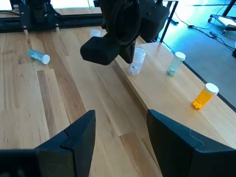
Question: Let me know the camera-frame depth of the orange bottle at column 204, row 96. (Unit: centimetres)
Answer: About 32.9cm

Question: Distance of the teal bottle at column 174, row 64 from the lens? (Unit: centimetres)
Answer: About 40.4cm

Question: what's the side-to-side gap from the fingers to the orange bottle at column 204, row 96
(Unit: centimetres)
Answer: 18.8cm to the right

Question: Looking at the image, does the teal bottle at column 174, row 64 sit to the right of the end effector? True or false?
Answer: True

